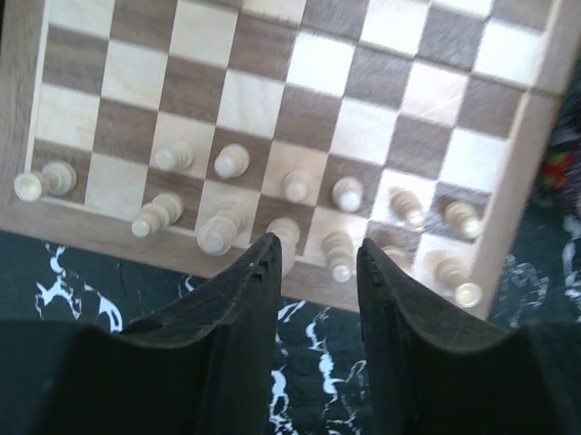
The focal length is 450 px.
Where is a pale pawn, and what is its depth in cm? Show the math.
Location: (34, 184)
Edge pixels: (17, 194), (75, 171)
Size in the image = √((75 - 17)² + (194 - 171)²) = 62 px
Physical size ≈ 3.0 cm
Depth = focal length × physical size / size in the image = 450 × 3.0 / 62 = 21.8 cm
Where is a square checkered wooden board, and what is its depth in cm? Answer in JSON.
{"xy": [363, 58], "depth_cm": 22.7}
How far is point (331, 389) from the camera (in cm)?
29.1
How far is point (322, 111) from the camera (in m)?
0.23
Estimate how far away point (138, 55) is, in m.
0.23
